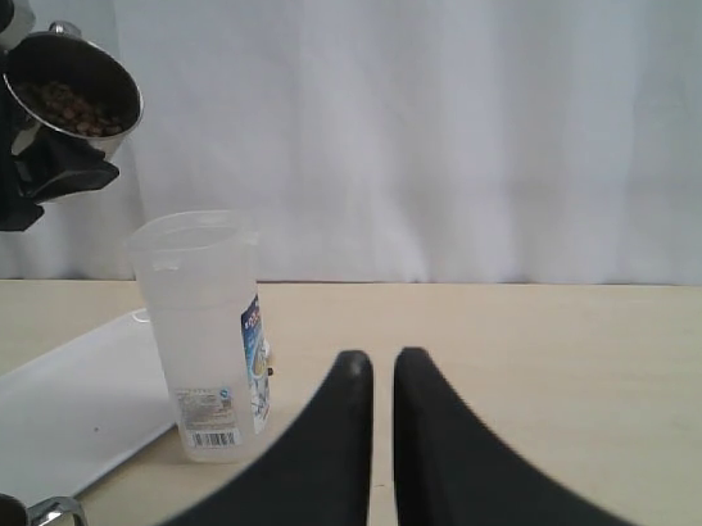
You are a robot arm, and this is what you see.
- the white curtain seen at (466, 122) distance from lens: 638 mm.
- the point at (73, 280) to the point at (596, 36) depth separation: 219 mm.
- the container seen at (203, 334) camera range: 406 mm.
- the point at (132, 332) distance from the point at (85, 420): 143 mm.
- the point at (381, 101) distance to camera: 645 mm.
